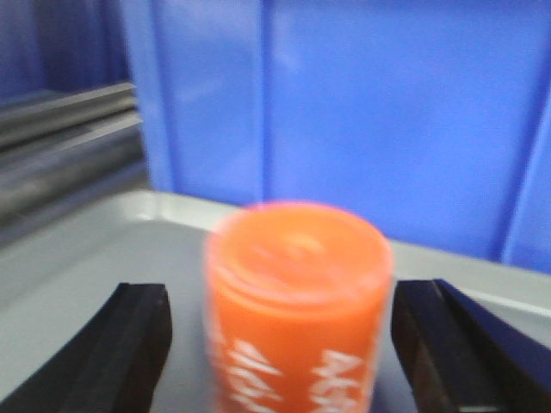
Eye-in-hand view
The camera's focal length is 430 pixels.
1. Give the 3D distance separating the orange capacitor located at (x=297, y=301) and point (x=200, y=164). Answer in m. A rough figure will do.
roughly 0.19 m
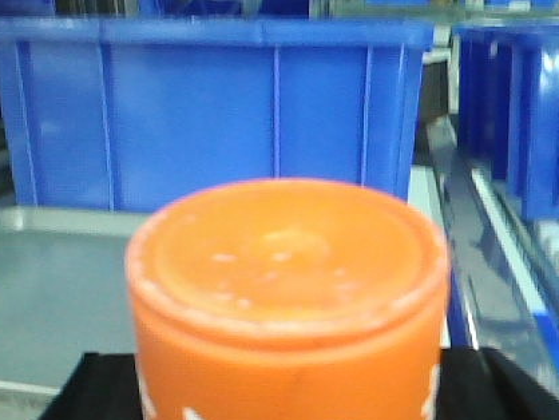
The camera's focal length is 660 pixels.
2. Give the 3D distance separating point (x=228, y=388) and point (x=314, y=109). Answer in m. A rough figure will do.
roughly 0.44 m
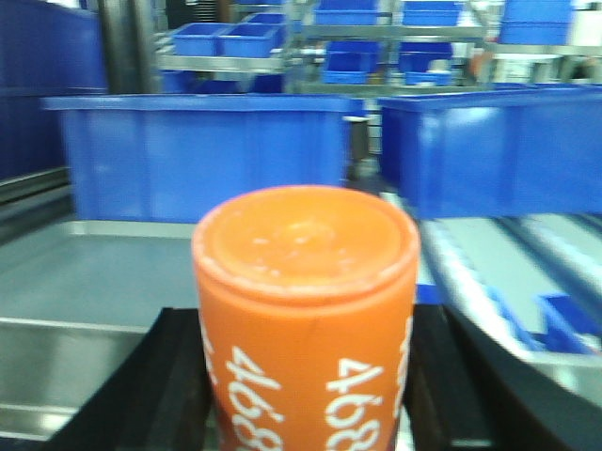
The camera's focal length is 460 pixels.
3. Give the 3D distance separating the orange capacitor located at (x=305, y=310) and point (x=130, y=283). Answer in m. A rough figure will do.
roughly 0.40 m
